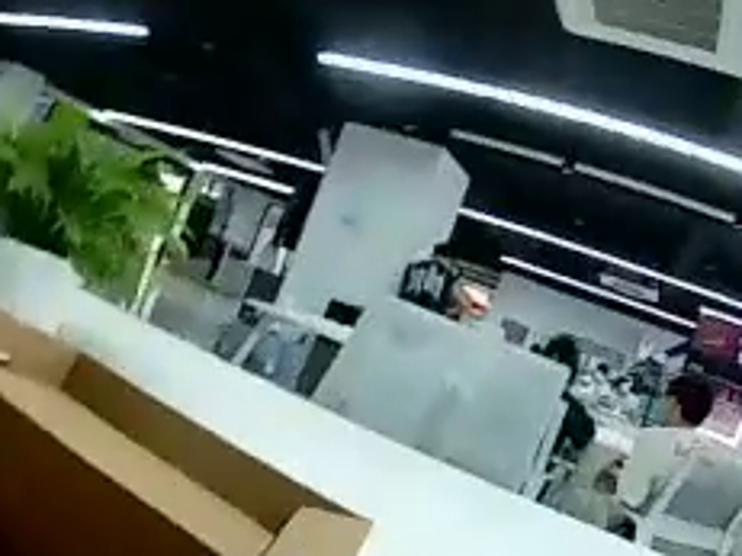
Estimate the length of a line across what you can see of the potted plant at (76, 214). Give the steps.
Real size ≈ 25.0 cm
Edges: (69, 103), (81, 283)
Size in pixels = sqrt((81 - 69)^2 + (283 - 103)^2) = 180 px
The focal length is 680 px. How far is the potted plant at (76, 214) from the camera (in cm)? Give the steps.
Distance = focal length * real size / size in pixels = 680 * 25.0 / 180 = 94.4 cm
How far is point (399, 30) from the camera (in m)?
3.811
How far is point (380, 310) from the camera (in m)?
1.406
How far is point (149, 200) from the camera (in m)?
0.950
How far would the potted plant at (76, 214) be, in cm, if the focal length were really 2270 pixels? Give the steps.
Distance = focal length * real size / size in pixels = 2270 * 25.0 / 180 = 315.3 cm
